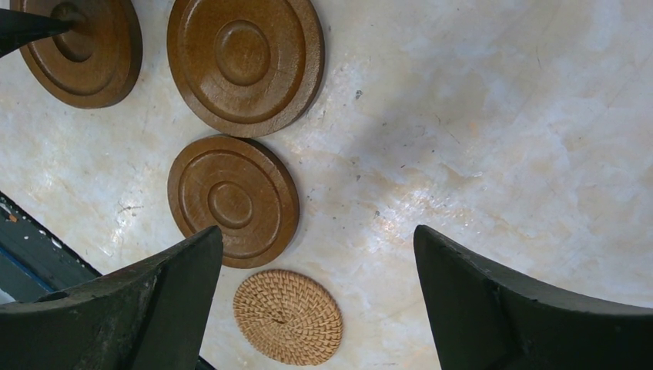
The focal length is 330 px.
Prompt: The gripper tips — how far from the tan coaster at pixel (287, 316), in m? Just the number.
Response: 0.166

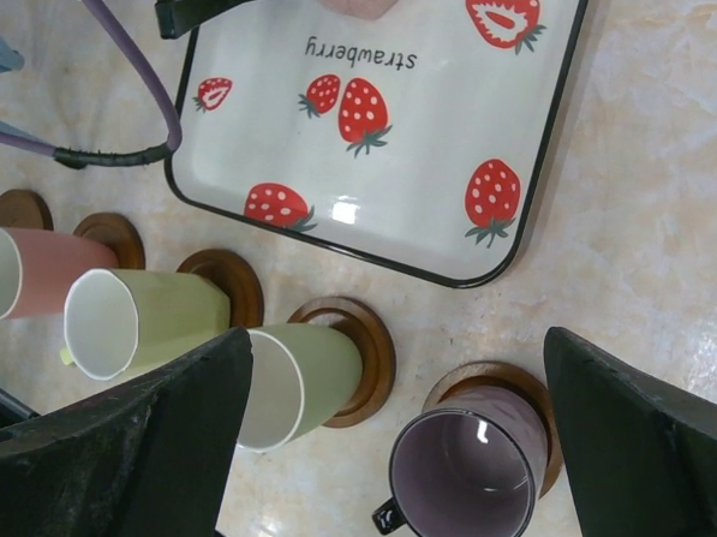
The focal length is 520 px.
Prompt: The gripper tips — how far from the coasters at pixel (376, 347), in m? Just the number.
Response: 0.275

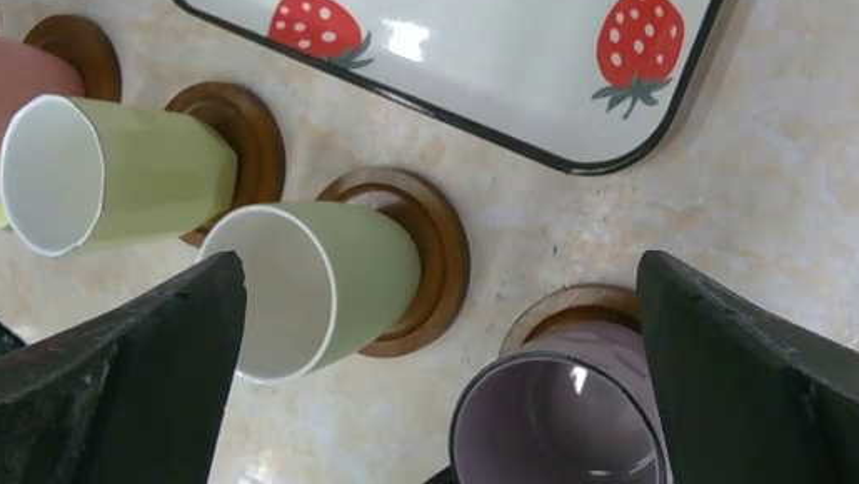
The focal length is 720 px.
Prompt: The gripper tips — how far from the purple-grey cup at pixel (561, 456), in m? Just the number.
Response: 0.256

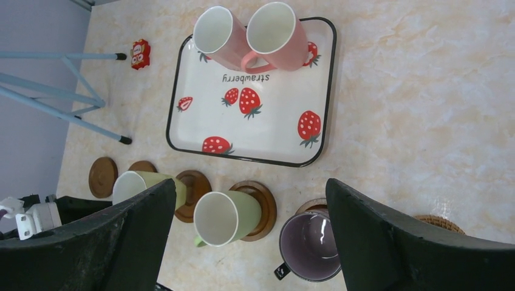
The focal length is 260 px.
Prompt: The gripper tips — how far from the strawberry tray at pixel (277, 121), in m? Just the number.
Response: 0.346

